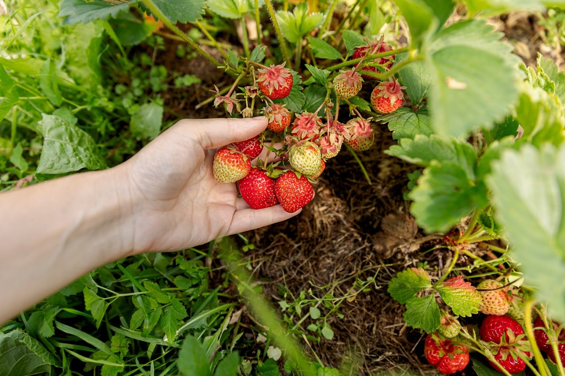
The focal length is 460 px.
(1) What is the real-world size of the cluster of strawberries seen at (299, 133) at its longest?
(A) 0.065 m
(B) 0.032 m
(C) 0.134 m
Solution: (C)
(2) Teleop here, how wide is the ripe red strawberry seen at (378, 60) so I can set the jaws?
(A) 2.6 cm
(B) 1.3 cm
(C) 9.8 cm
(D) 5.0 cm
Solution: (A)
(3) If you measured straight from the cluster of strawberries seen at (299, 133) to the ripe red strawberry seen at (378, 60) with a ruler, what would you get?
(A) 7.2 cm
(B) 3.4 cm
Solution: (A)
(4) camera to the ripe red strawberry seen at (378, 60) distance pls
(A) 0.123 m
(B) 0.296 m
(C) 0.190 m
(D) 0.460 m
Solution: (B)
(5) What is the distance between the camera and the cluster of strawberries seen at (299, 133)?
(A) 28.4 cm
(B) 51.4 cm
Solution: (A)
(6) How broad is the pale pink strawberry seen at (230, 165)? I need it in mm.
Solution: 25 mm
